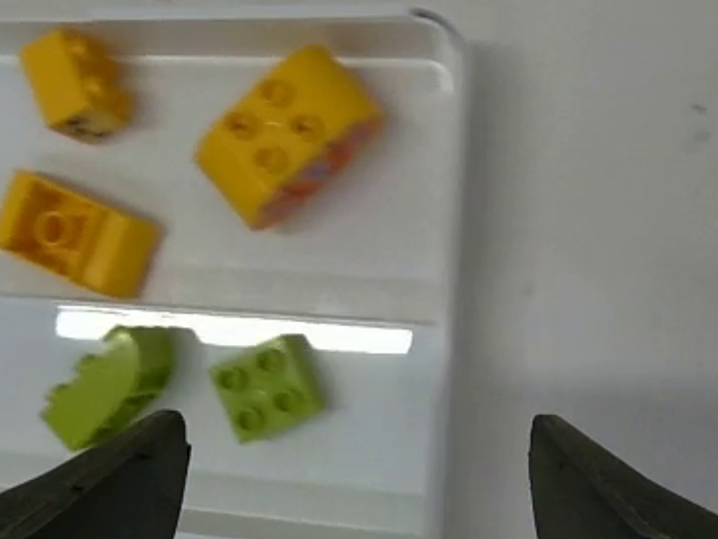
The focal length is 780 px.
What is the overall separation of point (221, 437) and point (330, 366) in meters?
0.052

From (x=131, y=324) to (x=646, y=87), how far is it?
21.6 centimetres

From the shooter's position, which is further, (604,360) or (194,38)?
(194,38)

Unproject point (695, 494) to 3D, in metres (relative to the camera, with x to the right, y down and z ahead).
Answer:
(0.122, 0.081, 0.269)

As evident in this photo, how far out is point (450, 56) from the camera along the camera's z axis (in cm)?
29.2

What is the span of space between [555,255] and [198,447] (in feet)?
0.511

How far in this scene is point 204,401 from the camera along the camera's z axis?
11.91 inches

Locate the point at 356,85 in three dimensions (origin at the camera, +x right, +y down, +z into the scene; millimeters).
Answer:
(-1, -63, 273)

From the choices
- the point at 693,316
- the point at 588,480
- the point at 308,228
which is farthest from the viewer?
the point at 308,228

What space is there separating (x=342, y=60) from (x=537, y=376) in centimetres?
14.1

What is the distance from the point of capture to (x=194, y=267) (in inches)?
12.12

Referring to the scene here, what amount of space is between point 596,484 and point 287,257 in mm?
212

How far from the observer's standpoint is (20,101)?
328 mm

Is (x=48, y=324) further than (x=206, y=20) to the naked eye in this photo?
Yes

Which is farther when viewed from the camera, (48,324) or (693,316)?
(48,324)

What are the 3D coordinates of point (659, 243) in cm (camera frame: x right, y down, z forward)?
(10.9, -0.9, 27.9)

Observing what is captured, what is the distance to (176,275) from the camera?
0.309 metres

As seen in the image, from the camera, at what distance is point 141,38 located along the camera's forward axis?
311 millimetres

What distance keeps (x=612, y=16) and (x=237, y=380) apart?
191 millimetres

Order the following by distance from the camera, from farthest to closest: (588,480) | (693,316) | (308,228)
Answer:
1. (308,228)
2. (693,316)
3. (588,480)

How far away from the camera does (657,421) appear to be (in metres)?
0.274

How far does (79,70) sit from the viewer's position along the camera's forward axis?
0.950ft

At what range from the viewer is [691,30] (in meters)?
0.283
